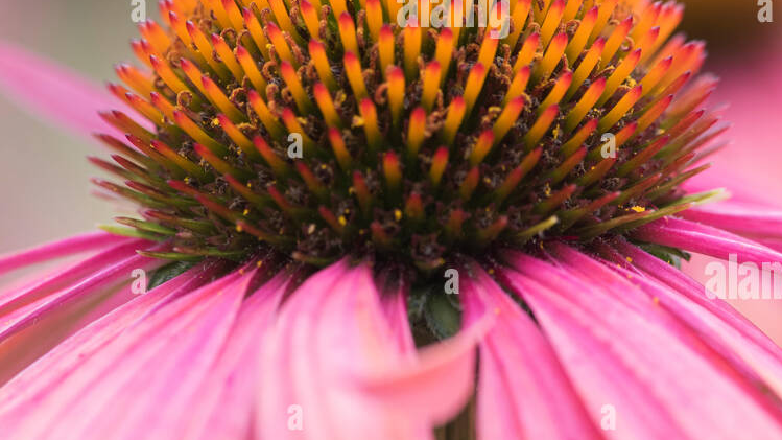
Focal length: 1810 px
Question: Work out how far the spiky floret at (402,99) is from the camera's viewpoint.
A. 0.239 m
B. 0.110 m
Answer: B. 0.110 m

